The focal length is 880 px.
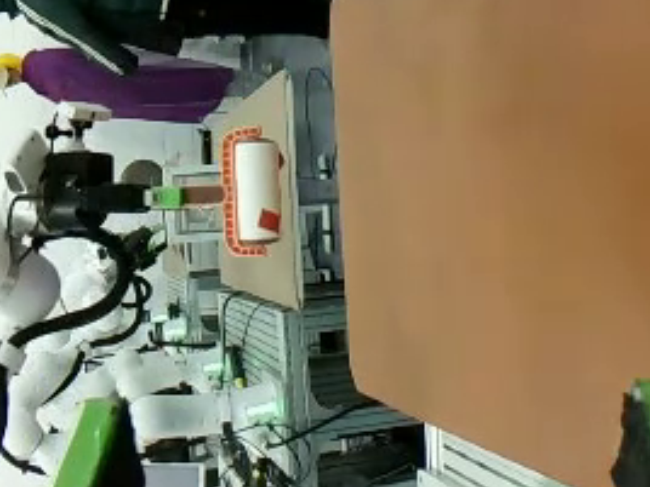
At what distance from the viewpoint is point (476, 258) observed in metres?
0.897

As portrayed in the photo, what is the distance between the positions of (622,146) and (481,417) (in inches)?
14.98

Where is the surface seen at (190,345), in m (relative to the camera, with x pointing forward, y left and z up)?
(2.911, 0.452, -0.342)

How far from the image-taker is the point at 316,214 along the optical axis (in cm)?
218.4

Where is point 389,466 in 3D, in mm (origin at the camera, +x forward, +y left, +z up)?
(2286, -165, -595)

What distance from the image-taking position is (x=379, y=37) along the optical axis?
1.134 m

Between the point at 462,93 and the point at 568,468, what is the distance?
15.80 inches

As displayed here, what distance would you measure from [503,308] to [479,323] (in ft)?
0.183

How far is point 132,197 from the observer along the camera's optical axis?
972 millimetres

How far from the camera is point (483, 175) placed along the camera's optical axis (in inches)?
34.16

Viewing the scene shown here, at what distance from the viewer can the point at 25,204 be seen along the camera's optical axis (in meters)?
1.002

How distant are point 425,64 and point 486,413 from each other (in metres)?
0.402

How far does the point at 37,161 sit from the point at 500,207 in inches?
20.70

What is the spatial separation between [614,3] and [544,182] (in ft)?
0.607

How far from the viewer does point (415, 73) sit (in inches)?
40.14

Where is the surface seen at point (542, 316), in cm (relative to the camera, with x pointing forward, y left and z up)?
(77.6, -19.5, -6.7)

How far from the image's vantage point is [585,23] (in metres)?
0.673

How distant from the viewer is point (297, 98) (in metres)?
2.005

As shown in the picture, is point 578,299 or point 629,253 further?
point 578,299
